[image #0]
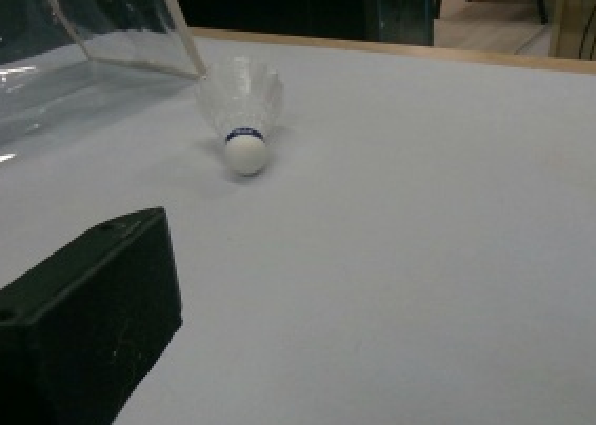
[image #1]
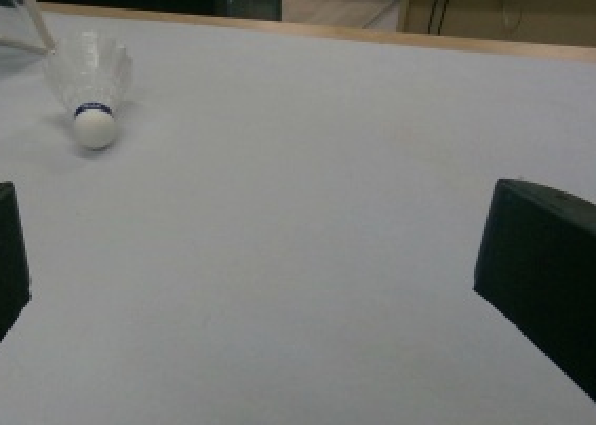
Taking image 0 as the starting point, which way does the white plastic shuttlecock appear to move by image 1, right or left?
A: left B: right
A
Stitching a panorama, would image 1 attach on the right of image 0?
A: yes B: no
A
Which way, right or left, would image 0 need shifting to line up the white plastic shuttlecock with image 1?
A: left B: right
A
